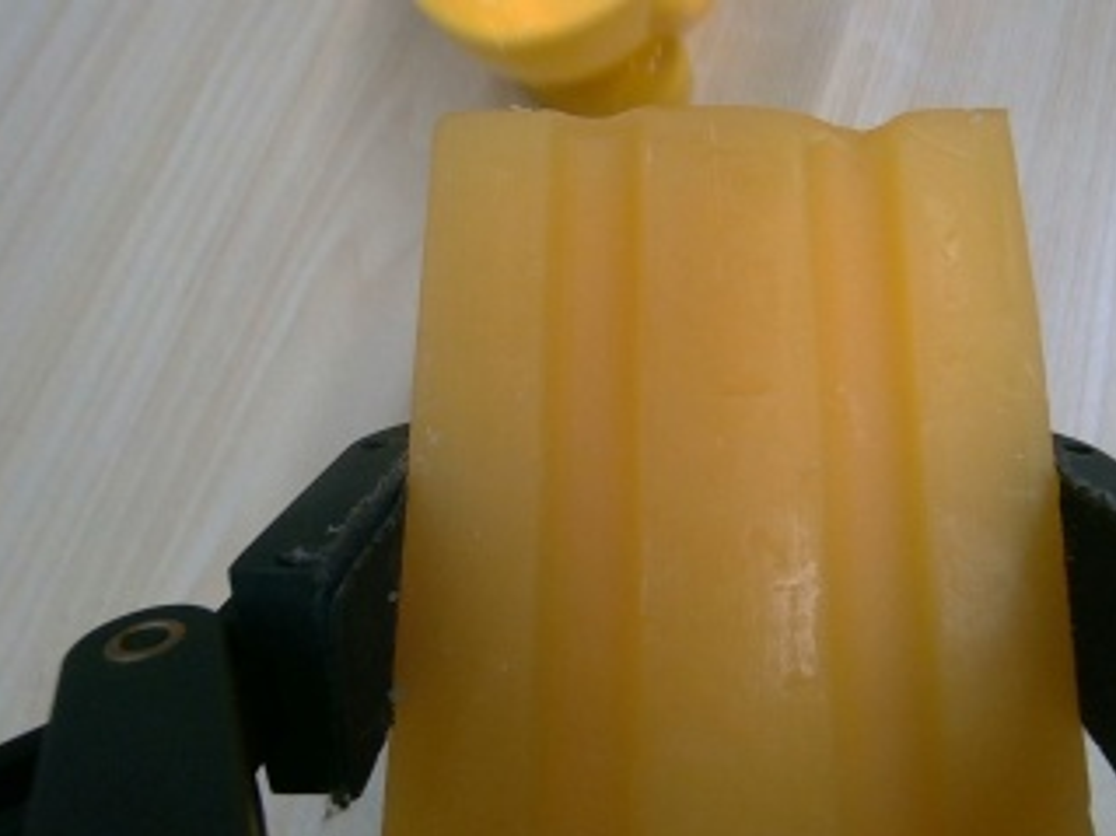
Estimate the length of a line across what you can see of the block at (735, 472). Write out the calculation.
Actual span ~ 6.7 cm
Edge pixels: (411, 472), (1054, 472)
Span in the image = 1054 - 411 = 643 px
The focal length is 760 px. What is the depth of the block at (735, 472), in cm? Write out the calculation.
Distance from the camera = focal length * actual span / span in the image = 760 * 6.7 / 643 = 7.9 cm
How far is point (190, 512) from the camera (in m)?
0.175
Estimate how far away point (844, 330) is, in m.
0.080
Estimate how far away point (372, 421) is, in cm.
17.6
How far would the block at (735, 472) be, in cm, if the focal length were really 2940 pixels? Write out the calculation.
Distance from the camera = focal length * actual span / span in the image = 2940 * 6.7 / 643 = 30.6 cm
